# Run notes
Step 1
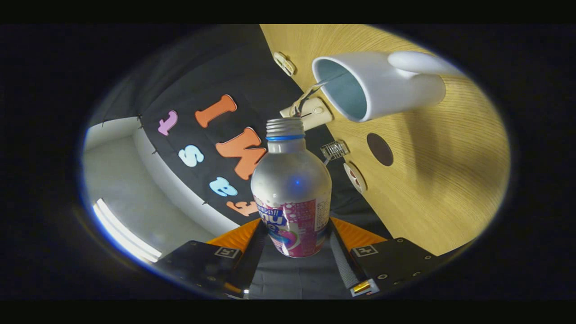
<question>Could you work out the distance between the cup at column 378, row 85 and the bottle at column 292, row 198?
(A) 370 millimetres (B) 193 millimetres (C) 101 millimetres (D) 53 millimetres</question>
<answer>C</answer>
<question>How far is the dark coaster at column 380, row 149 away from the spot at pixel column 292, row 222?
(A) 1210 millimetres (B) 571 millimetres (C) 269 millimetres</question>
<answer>C</answer>
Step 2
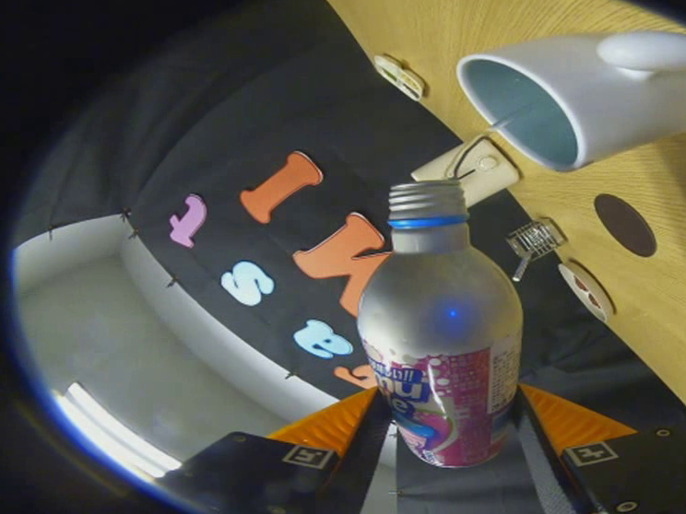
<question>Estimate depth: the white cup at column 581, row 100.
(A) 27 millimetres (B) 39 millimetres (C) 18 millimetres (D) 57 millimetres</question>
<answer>D</answer>
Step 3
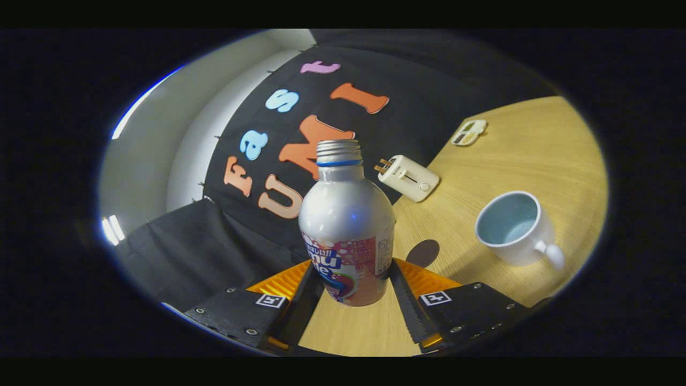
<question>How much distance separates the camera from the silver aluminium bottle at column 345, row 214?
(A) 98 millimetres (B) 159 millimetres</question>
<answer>A</answer>
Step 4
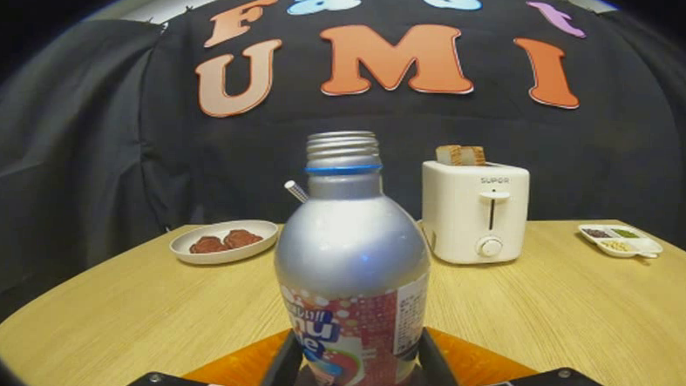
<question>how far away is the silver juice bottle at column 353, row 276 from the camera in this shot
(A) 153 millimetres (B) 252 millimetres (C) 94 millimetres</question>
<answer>C</answer>
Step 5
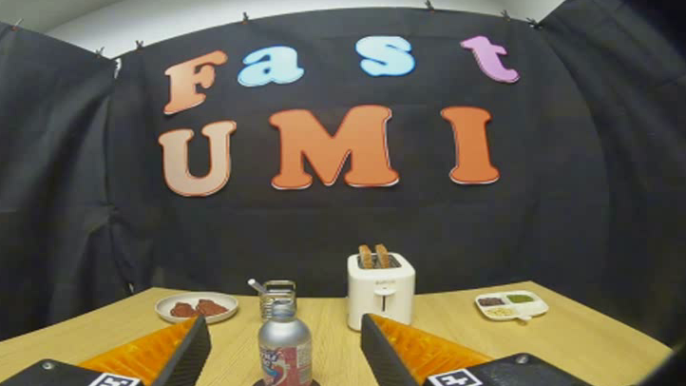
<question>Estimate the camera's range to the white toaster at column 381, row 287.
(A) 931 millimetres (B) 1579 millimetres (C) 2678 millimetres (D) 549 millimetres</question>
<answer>D</answer>
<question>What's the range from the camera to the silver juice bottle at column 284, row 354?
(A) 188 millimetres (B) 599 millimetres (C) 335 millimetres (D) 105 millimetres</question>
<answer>C</answer>
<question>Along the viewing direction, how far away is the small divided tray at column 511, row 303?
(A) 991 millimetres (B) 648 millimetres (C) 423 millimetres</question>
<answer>B</answer>
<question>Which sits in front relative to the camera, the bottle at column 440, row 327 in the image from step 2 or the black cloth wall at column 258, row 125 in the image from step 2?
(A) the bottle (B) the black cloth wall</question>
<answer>A</answer>
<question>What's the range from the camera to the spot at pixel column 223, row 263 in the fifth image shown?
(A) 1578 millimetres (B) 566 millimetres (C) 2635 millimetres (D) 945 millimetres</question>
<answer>D</answer>
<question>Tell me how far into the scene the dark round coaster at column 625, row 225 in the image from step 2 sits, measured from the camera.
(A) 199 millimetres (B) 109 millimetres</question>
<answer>A</answer>
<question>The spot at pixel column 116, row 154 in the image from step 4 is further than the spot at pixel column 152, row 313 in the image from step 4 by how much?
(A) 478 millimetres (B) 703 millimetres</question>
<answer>A</answer>
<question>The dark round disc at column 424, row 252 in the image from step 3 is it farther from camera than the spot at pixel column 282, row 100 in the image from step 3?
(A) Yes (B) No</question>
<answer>B</answer>
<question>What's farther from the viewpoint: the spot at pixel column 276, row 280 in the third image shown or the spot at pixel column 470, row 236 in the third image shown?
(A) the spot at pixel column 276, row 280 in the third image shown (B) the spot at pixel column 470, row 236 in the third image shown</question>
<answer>B</answer>
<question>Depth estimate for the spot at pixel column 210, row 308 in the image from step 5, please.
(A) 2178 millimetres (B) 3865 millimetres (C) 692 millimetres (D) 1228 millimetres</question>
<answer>C</answer>
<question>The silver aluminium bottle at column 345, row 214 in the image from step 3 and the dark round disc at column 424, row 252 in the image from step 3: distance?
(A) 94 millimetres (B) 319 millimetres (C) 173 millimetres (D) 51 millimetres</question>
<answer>B</answer>
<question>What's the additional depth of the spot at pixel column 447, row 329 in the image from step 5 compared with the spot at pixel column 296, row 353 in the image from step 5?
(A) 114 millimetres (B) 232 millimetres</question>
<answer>B</answer>
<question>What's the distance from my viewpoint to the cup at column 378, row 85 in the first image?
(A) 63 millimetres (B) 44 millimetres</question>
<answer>A</answer>
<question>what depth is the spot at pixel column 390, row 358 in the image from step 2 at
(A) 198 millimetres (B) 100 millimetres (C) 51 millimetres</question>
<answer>B</answer>
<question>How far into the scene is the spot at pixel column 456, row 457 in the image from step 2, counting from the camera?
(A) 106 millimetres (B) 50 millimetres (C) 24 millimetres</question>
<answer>A</answer>
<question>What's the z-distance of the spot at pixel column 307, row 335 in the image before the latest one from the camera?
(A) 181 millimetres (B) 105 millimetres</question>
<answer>B</answer>
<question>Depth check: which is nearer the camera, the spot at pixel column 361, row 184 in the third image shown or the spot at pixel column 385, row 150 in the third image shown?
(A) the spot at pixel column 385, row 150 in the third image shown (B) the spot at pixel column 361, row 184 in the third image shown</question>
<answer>B</answer>
